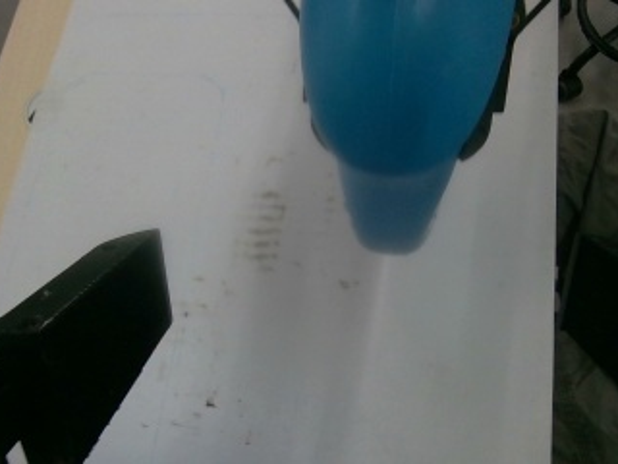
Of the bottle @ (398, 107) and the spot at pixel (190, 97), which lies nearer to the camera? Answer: The bottle @ (398, 107).
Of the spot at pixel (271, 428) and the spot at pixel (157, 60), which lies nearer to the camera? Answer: The spot at pixel (271, 428).
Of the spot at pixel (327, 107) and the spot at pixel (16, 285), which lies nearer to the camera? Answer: The spot at pixel (327, 107).
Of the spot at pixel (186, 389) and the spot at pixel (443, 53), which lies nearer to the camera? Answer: The spot at pixel (443, 53).
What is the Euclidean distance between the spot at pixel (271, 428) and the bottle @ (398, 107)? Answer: 295 millimeters.
